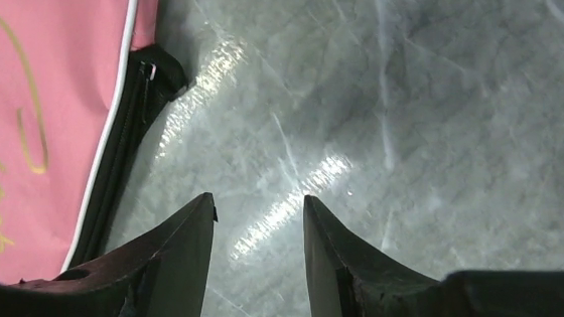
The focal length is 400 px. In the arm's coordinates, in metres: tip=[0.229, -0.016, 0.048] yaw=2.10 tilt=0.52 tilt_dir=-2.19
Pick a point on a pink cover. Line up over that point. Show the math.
Pink cover: at (39, 5)
Spot straight below the gripper: (280, 160)
Error right in the picture ≈ -0.101 m
Error up in the picture ≈ 0.069 m
Picture right, in the arm's axes = (cos(yaw), sin(yaw)) = (cos(2.10), sin(2.10)) = (-0.505, 0.863)
Picture up, in the arm's axes = (-sin(yaw), cos(yaw)) = (-0.863, -0.505)
Move = error right × picture right + error up × picture up = -0.101 × (-0.505, 0.863) + 0.069 × (-0.863, -0.505) = (-0.009, -0.122) m
Target = tip + move = (0.229, -0.016) + (-0.009, -0.122) = (0.220, -0.138) m
Distance to move = √((-0.009)² + (-0.122)²) = 0.122 m
Already lined up (within 0.02 m)? 0.122 ≥ 0.02, so no
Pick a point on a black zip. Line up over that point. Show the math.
Black zip: at (156, 81)
Spot straight below the gripper: (280, 160)
Error right in the picture ≈ -0.055 m
Error up in the picture ≈ 0.037 m
Picture right, in the arm's axes = (cos(yaw), sin(yaw)) = (cos(2.10), sin(2.10)) = (-0.505, 0.863)
Picture up, in the arm's axes = (-sin(yaw), cos(yaw)) = (-0.863, -0.505)
Move = error right × picture right + error up × picture up = -0.055 × (-0.505, 0.863) + 0.037 × (-0.863, -0.505) = (-0.004, -0.066) m
Target = tip + move = (0.229, -0.016) + (-0.004, -0.066) = (0.225, -0.082) m
Distance to move = √((-0.004)² + (-0.066)²) = 0.066 m
Already lined up (within 0.02 m)? 0.066 ≥ 0.02, so no
